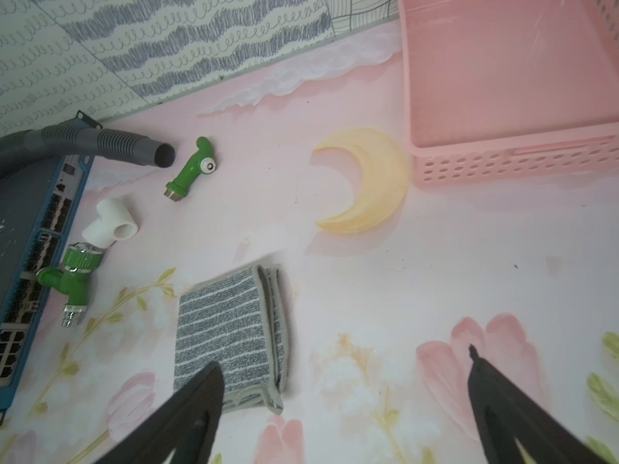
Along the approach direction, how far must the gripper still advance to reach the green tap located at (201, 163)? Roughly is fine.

348 millimeters

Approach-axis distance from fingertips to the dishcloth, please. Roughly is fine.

165 millimeters

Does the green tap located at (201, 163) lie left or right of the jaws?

Left

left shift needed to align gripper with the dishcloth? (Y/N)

Y

